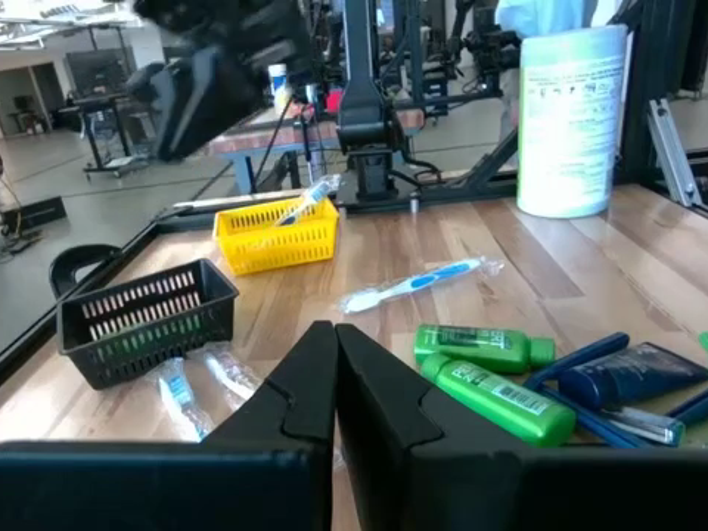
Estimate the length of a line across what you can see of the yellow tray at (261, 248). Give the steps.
Actual size: about 14.1 cm
Edge pixels: (220, 245), (336, 223)
Size in the image = sqrt((336 - 220)^2 + (245 - 223)^2) = 118 px
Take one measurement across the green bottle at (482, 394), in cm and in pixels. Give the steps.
Actual size: about 10.2 cm
Edge pixels: (421, 366), (569, 434)
Size in the image = sqrt((569 - 421)^2 + (434 - 366)^2) = 163 px
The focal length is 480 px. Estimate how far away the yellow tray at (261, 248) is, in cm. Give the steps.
Depth = focal length * actual size / size in the image = 480 * 14.1 / 118 = 57.4 cm
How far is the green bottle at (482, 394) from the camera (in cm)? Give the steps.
Depth = focal length * actual size / size in the image = 480 * 10.2 / 163 = 30.0 cm
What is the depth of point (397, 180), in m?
0.763
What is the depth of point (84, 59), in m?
4.556
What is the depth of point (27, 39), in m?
4.370
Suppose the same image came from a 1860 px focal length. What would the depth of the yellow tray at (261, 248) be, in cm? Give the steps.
Depth = focal length * actual size / size in the image = 1860 * 14.1 / 118 = 222.3 cm
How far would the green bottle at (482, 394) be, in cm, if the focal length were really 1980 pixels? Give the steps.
Depth = focal length * actual size / size in the image = 1980 * 10.2 / 163 = 123.9 cm
